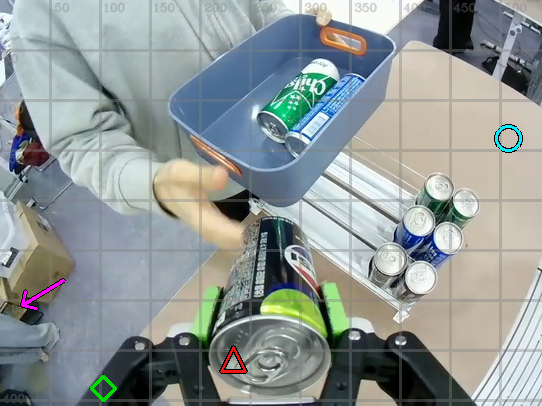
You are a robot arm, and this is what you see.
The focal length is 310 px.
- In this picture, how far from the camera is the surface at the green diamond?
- 72 mm
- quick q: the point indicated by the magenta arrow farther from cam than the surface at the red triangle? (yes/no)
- Yes
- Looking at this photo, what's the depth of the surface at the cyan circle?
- 603 mm
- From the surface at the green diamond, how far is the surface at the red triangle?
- 53 mm
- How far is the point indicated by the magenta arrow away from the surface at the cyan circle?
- 2565 mm
